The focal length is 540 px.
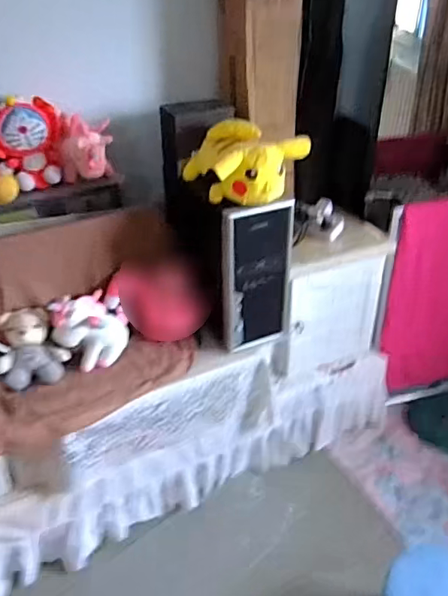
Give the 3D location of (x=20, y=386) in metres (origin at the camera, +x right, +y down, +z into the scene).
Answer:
(-0.504, 0.219, 1.324)

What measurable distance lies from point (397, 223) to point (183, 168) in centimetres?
71.7

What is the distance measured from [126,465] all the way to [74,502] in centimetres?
16.4

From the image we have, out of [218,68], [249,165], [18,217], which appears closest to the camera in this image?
[249,165]

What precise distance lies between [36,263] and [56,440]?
1.464 feet

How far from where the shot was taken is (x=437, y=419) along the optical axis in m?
2.013

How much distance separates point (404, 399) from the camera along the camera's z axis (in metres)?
1.988

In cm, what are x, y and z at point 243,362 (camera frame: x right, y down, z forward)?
(5.6, 18.5, 152.6)

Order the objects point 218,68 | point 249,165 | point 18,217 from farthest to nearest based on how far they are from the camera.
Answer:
point 218,68
point 18,217
point 249,165

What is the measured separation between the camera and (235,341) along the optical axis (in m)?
1.478

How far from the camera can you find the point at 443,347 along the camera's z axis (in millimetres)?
2014

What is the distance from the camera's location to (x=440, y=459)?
1.940 metres

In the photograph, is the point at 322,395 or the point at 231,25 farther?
the point at 322,395

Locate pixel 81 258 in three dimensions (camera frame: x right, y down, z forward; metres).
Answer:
(-0.377, -0.104, 1.418)

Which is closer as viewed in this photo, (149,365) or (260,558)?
(149,365)

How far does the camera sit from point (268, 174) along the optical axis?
1.263m

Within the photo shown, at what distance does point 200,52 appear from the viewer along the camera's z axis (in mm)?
1682

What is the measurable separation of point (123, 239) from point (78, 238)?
5.26 inches

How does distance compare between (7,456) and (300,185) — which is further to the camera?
(300,185)

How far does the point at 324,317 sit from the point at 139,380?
633 millimetres

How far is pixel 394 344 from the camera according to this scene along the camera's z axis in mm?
1934

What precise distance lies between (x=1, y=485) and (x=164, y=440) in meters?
0.432

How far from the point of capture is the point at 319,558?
5.609 ft
